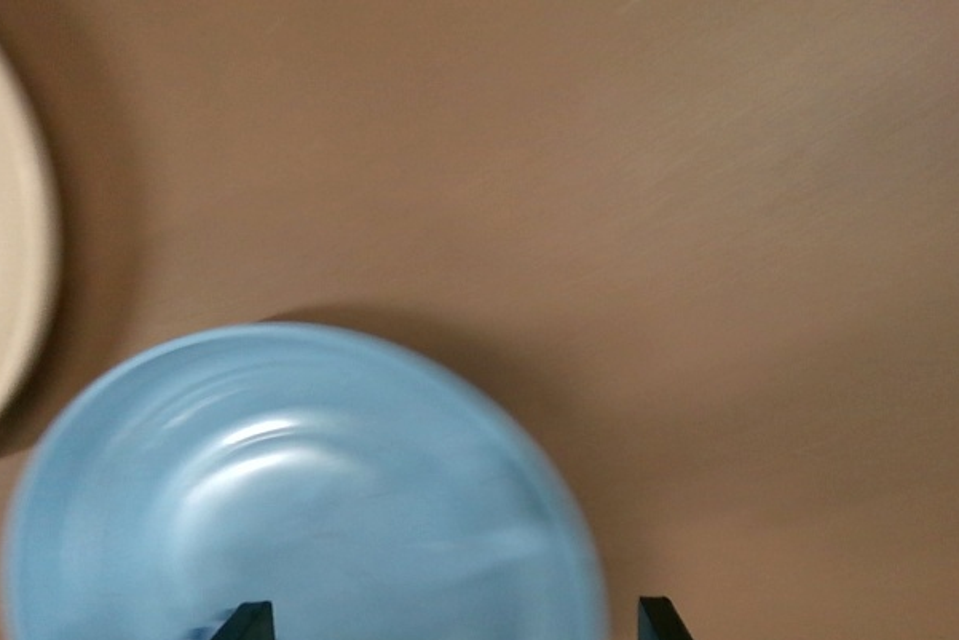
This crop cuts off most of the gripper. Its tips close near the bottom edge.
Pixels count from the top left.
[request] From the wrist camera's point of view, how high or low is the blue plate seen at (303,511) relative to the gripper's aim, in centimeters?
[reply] 1 centimeter up in the tool frame.
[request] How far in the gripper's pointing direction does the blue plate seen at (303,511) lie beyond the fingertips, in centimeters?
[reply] Approximately 5 centimeters.
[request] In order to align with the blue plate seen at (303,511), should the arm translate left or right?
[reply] Left, as far as I can tell.
